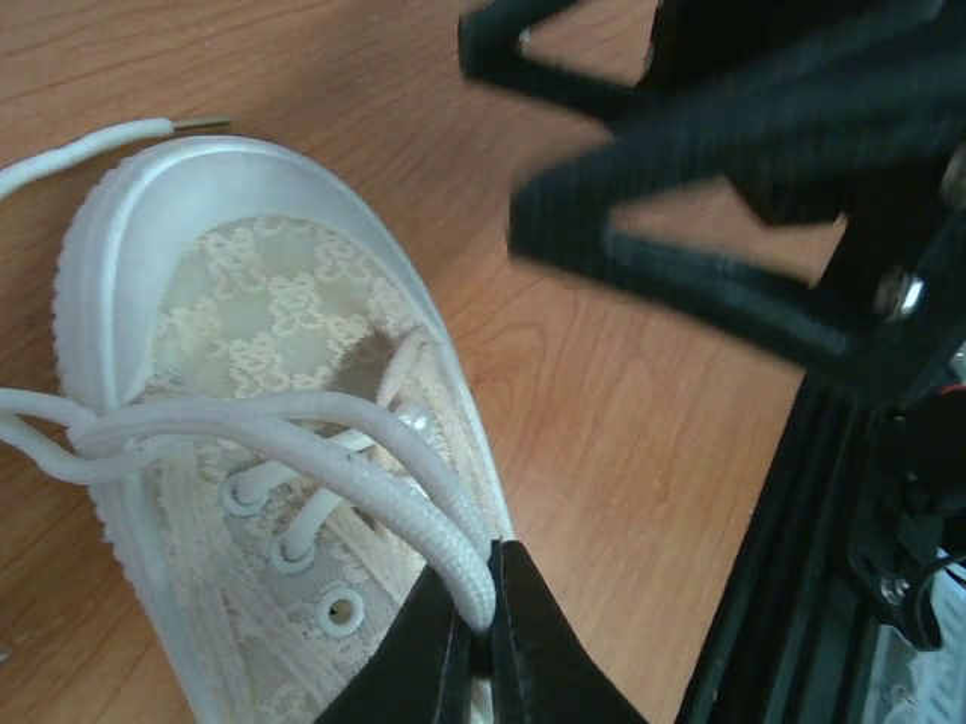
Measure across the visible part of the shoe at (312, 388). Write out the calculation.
Actual size ≈ 9.2 cm
Edges: (106, 533), (432, 304)
Size in the image = √((432 − 106)² + (533 − 304)²) = 398 px
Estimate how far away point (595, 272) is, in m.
0.100
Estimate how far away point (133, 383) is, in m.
0.119
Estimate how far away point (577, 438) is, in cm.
23.2
